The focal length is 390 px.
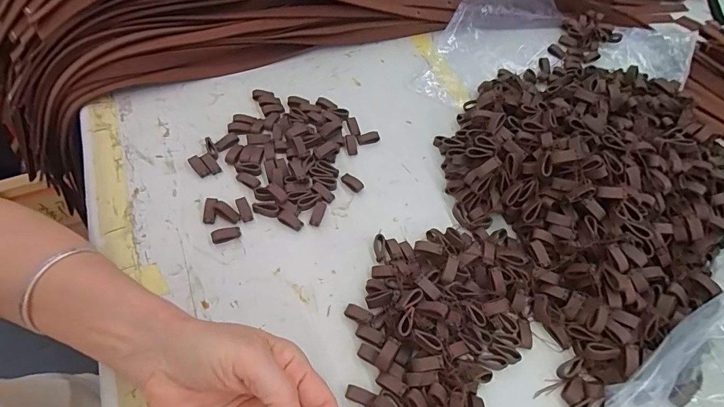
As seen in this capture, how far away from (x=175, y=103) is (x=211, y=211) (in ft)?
0.492

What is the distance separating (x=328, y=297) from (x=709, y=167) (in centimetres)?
36.7

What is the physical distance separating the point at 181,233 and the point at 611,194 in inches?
14.36

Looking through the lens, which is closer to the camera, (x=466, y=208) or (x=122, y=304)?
(x=122, y=304)

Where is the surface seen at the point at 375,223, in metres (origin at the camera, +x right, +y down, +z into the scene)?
(0.012, 0.019, 0.361)

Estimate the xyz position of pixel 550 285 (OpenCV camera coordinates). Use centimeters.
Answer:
(15.7, 6.9, 32.7)

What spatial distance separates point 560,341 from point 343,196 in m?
0.220

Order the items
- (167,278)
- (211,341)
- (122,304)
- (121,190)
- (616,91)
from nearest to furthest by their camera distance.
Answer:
(211,341) → (122,304) → (167,278) → (121,190) → (616,91)

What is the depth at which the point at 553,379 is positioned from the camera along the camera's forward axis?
0.302 metres

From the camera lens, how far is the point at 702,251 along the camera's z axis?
34.4 cm

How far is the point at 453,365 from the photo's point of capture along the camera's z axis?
0.285 meters

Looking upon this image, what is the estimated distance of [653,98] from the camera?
1.341ft

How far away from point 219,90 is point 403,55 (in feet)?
0.748

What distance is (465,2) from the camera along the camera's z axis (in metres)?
0.512

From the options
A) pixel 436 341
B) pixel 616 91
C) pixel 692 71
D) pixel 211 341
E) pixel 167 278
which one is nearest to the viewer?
pixel 211 341

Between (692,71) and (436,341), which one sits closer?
(436,341)

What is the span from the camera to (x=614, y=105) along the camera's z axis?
40.2 cm

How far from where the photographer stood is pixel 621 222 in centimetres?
32.8

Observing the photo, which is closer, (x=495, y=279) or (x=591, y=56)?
(x=495, y=279)

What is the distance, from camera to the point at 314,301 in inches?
12.60

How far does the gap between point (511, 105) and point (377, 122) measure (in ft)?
0.456

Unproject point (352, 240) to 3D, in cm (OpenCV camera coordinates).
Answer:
(-0.8, 3.3, 35.0)

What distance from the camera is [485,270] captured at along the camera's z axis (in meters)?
0.331
